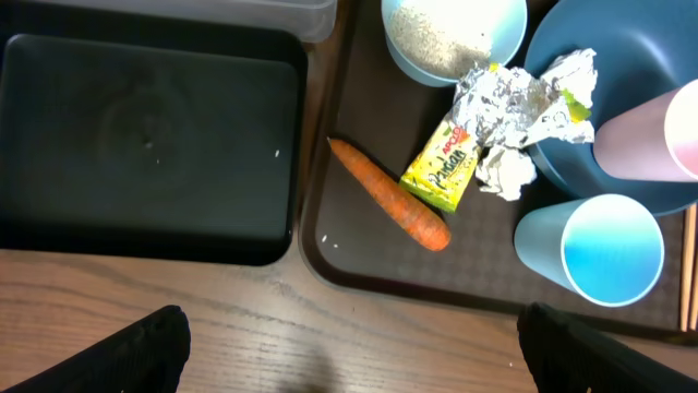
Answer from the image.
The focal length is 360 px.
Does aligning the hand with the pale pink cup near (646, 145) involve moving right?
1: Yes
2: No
1

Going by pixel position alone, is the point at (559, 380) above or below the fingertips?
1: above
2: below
2

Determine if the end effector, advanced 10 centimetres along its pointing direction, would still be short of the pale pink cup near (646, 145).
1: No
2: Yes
2

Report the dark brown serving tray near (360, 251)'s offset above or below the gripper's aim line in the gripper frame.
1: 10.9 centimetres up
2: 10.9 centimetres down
2

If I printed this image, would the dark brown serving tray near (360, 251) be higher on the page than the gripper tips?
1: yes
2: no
1

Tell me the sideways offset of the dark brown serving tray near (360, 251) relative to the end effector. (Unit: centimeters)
0.8 centimetres to the right

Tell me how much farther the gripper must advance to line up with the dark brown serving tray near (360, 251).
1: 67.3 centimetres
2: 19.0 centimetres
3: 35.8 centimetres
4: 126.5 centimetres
2

